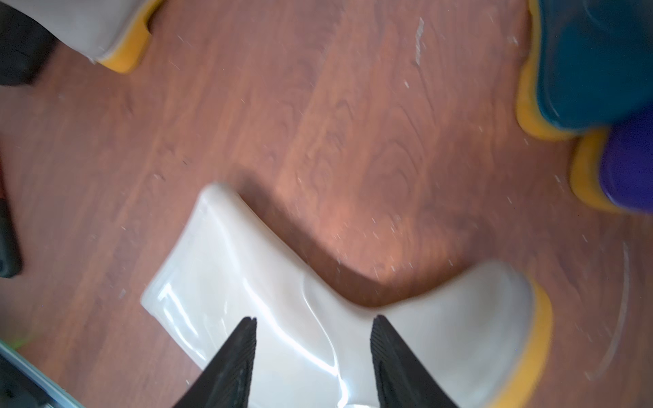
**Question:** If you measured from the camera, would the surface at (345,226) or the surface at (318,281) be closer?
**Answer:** surface at (318,281)

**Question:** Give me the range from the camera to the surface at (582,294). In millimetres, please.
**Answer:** 207

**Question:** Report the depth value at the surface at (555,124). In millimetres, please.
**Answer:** 204

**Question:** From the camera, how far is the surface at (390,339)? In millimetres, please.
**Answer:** 77

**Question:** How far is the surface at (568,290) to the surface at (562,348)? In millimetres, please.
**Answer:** 48

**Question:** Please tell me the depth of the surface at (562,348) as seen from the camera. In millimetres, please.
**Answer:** 205

